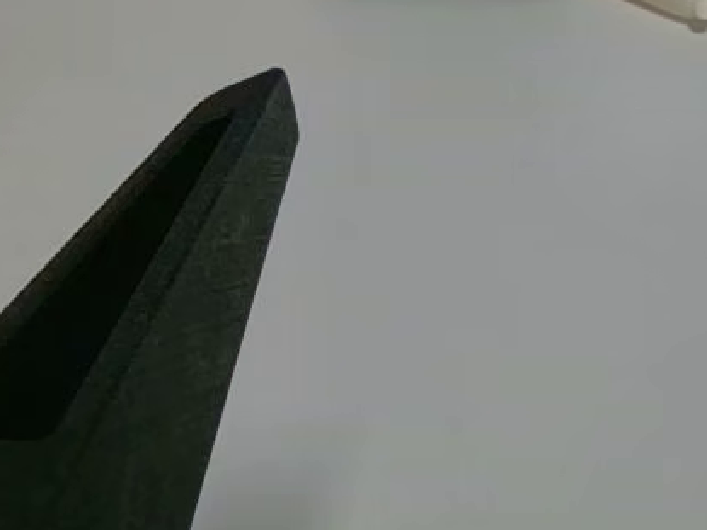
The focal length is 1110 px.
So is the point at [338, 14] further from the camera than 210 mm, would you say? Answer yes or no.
yes

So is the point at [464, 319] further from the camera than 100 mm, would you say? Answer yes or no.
yes

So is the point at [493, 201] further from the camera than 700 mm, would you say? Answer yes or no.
no

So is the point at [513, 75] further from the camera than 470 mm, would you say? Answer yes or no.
no

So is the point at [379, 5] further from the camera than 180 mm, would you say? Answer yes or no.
yes

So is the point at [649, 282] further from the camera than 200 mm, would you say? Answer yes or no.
yes

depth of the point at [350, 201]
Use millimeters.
299

